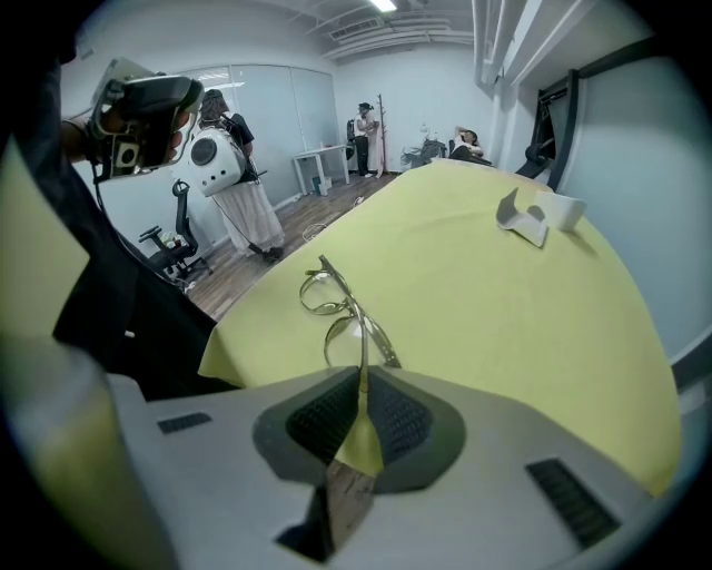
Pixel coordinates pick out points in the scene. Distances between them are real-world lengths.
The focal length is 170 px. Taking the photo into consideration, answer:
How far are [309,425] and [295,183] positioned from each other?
3234mm

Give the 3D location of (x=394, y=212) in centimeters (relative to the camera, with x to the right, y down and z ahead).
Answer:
(6.5, -13.6, 30.9)

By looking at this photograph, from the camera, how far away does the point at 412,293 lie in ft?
0.564

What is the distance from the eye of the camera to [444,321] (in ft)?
0.479

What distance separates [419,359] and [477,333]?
0.204 feet

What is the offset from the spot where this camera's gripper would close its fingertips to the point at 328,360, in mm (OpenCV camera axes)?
(-20, 12, 24)

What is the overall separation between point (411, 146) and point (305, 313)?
367.2 cm

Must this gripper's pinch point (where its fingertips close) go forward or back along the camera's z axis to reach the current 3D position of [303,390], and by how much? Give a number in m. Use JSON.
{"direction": "back", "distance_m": 0.035}

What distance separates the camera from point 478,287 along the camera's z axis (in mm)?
167

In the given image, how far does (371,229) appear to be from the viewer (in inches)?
10.55

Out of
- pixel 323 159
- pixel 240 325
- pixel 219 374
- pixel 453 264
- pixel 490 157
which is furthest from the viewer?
pixel 323 159

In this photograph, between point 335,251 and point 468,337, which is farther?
point 335,251

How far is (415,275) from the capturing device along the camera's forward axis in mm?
189

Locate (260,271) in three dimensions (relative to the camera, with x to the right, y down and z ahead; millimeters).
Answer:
(-933, -102, 1421)

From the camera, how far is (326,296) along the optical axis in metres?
0.179

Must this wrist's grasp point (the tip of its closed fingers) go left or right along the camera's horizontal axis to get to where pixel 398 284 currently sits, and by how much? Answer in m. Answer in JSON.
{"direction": "right", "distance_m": 0.048}

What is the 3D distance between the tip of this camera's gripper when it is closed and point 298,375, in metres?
0.053

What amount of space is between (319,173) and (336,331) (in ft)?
9.751

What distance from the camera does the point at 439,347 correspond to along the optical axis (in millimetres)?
130

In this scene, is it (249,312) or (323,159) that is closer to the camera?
(249,312)

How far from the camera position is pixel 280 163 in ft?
7.156

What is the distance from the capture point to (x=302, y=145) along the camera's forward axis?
2.341 metres

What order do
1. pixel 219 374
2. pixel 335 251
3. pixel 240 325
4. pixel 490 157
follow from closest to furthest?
pixel 219 374, pixel 240 325, pixel 335 251, pixel 490 157

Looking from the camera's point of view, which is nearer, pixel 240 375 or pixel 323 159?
pixel 240 375

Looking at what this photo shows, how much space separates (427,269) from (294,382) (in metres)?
0.177

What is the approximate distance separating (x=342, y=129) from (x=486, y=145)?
2768 mm

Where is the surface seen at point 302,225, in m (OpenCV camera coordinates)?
(-0.731, -0.700, 1.949)
